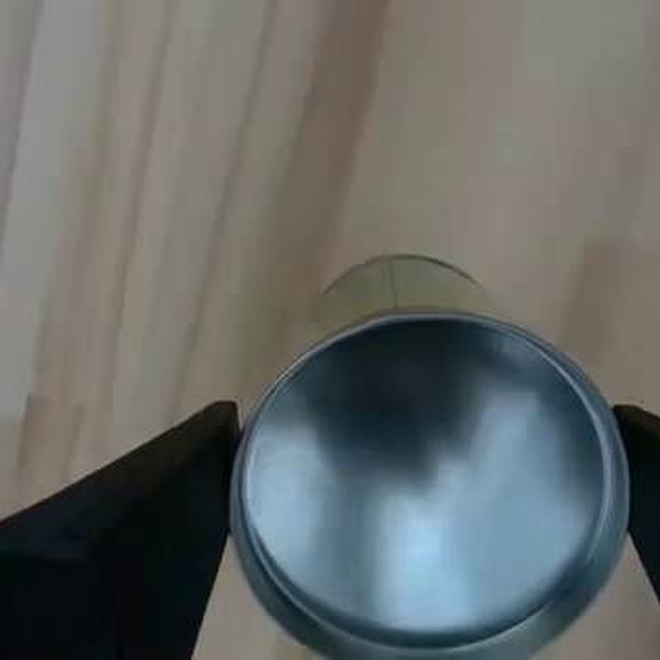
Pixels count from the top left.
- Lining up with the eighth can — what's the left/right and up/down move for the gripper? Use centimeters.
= 0.3 to the left, 0.3 down
